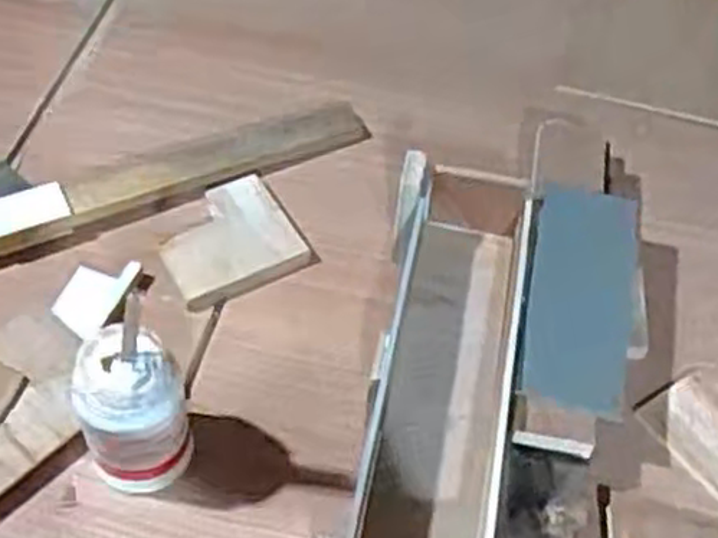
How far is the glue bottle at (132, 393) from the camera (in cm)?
71.6
